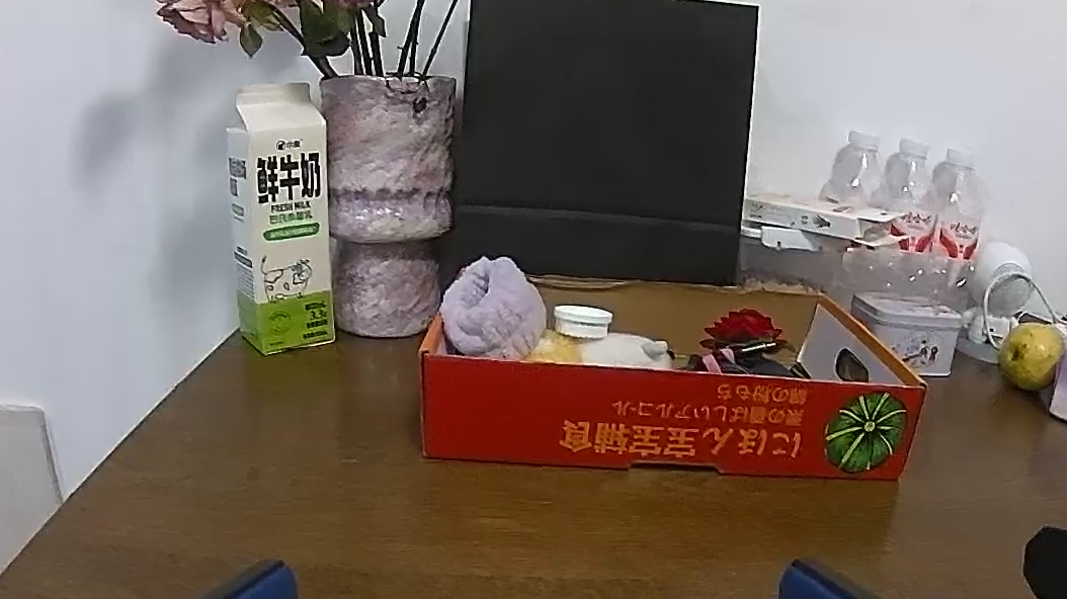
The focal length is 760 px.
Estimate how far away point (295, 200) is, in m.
0.61
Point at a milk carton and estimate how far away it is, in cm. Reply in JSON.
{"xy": [280, 141], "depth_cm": 58.1}
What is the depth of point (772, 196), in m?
0.70
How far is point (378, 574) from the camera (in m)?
0.36
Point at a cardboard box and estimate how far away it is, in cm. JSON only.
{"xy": [483, 410], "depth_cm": 46.0}
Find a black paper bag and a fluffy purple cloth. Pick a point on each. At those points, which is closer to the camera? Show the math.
Black paper bag: at (601, 141), depth ≈ 63.1 cm
Fluffy purple cloth: at (494, 314), depth ≈ 48.0 cm
Compare the depths: 48.0 < 63.1
Closer: fluffy purple cloth
